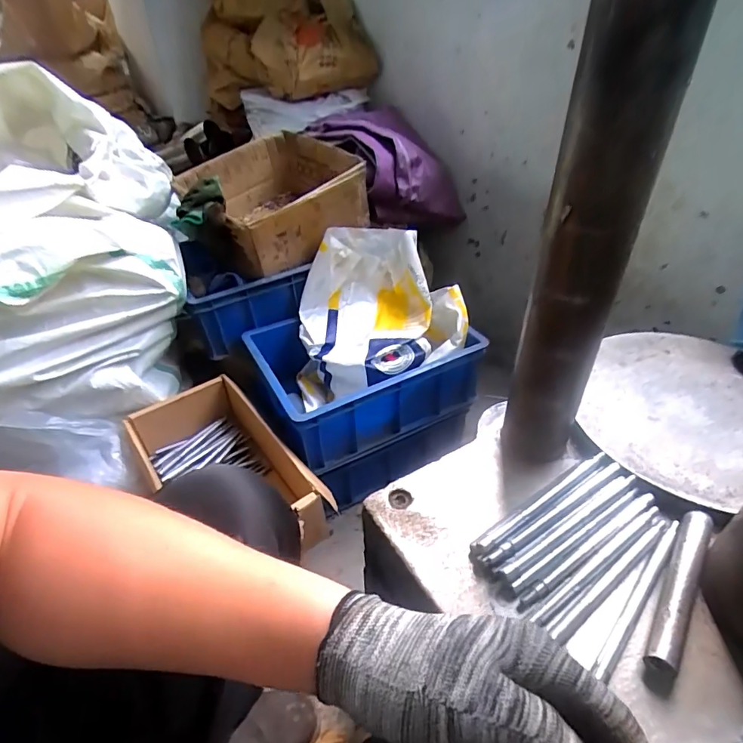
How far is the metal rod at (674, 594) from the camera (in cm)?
36.2
